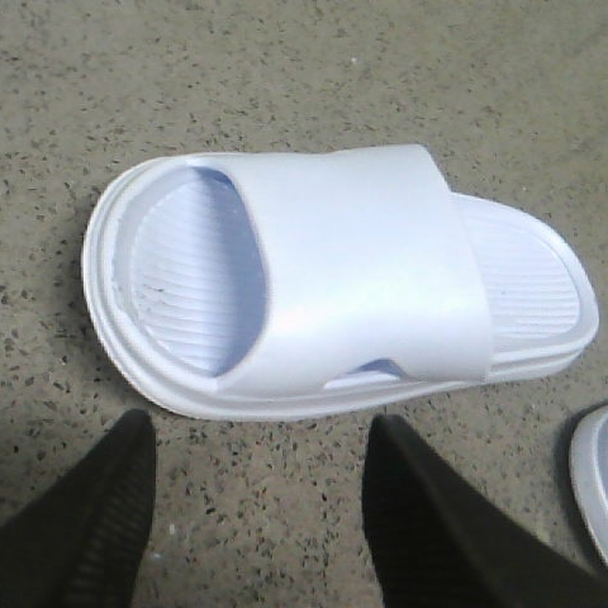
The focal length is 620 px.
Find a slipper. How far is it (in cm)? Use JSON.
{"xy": [264, 285], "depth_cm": 19.0}
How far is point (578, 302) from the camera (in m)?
0.284
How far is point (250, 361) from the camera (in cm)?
17.8
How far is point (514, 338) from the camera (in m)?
0.247
